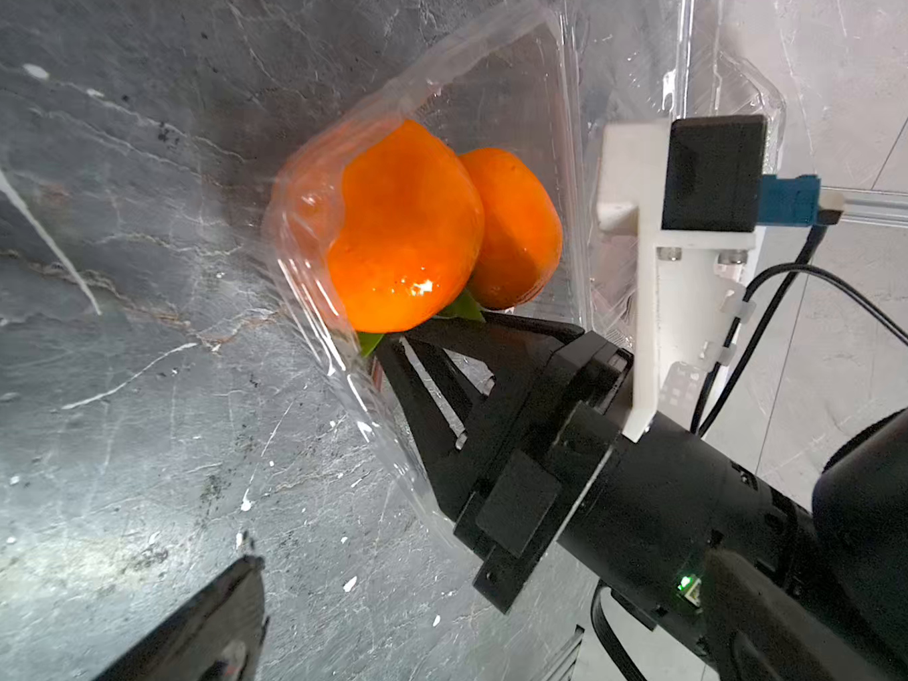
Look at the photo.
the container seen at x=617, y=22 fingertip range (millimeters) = 360
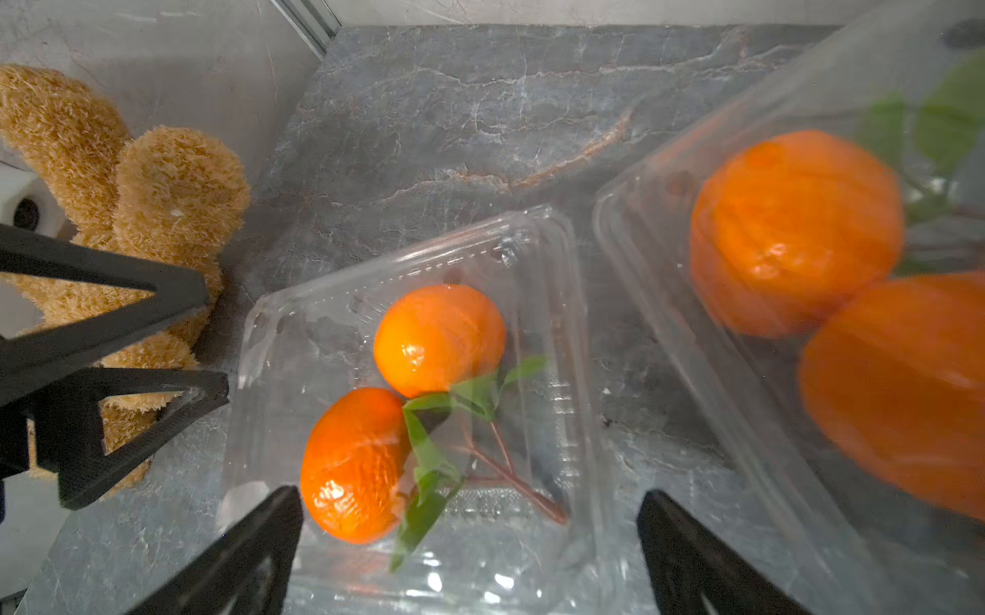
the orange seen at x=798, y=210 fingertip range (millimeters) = 117
